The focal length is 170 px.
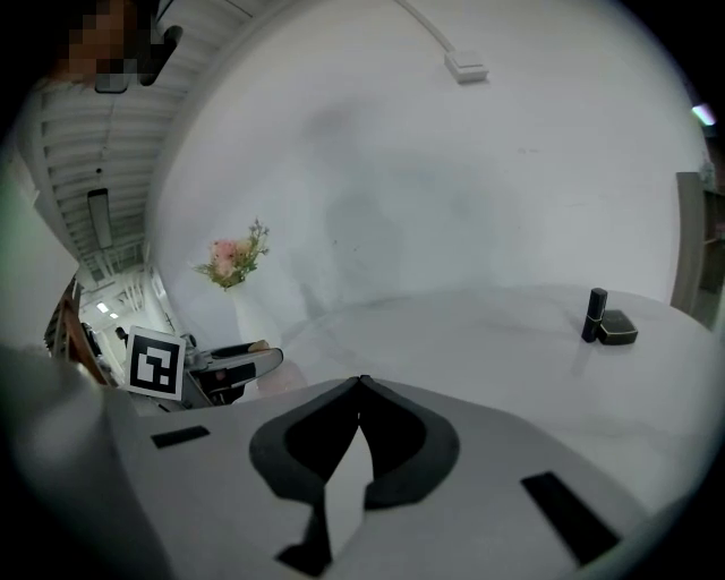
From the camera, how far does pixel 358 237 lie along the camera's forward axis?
472 mm

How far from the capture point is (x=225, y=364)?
0.160m

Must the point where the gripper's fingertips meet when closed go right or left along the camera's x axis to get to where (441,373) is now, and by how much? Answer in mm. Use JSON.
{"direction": "right", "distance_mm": 113}

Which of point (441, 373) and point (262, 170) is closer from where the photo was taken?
point (441, 373)

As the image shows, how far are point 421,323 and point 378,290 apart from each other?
19.7cm

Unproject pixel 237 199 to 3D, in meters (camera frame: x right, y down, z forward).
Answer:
(-0.515, -0.378, 0.562)

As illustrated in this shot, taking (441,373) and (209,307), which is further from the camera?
(209,307)

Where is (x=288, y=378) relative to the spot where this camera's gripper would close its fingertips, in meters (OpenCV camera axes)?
(-0.111, 0.086, 0.135)

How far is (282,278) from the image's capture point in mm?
619

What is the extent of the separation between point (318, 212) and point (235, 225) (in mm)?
442

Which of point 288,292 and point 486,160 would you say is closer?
point 486,160

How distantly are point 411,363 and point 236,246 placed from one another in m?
0.398

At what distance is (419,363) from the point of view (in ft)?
0.784

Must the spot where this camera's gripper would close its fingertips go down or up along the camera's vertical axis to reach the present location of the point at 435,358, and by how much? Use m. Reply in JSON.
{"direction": "down", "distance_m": 0.048}

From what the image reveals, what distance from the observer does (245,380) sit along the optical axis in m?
0.172

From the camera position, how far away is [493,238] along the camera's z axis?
0.352 meters

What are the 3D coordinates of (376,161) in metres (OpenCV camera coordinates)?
(0.037, -0.337, 0.379)

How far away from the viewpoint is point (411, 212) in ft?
1.314

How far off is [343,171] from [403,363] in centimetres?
48.7

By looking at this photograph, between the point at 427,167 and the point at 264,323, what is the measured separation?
557 millimetres

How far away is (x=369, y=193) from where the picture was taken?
416mm

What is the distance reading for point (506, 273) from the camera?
1.199ft

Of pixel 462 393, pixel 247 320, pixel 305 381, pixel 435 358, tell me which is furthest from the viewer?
pixel 247 320

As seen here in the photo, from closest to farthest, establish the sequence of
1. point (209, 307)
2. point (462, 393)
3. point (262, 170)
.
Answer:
point (462, 393) < point (262, 170) < point (209, 307)

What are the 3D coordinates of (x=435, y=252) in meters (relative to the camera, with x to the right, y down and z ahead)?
(0.189, -0.102, 0.416)

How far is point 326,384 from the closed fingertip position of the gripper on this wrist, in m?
0.176

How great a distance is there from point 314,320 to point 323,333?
0.124 metres
